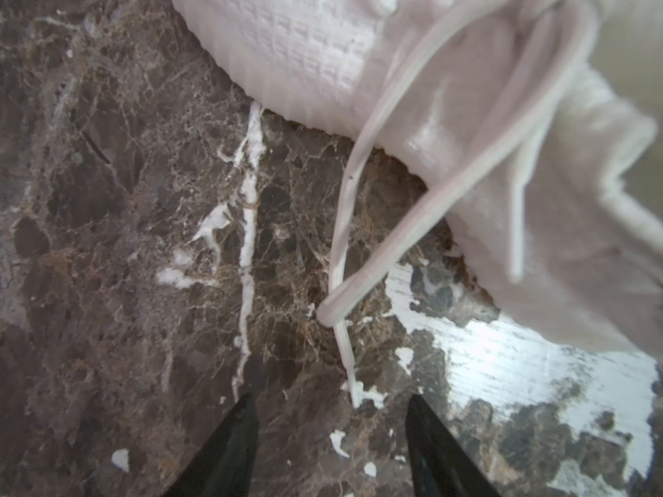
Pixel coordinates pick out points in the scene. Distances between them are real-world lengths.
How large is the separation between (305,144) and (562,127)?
88 millimetres

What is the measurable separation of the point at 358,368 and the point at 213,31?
0.14m

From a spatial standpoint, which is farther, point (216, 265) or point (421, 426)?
point (216, 265)

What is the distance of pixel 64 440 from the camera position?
5.22 inches

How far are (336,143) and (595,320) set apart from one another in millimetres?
106

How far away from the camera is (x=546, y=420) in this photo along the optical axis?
5.02 inches

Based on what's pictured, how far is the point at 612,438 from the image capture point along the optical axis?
12.7 cm

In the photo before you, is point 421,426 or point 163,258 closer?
point 421,426

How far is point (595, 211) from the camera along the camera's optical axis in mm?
64

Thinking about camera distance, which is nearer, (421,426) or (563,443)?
(421,426)

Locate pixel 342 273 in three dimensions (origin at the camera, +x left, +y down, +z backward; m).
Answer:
(-0.004, 0.010, -0.125)

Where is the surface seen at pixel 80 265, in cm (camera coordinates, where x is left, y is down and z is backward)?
(11.3, 0.7, -12.7)

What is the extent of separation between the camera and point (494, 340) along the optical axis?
12.6 centimetres

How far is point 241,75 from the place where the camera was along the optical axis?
10.5 cm

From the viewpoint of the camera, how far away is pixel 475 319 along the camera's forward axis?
0.410 feet

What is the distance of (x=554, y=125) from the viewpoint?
0.06 m

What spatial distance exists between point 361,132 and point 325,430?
0.392 ft

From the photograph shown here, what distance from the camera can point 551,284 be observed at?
9.0cm

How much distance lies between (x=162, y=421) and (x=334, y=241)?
0.364ft

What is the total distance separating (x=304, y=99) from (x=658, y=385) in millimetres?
186

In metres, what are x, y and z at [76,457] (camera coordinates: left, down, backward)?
(0.120, 0.092, -0.133)
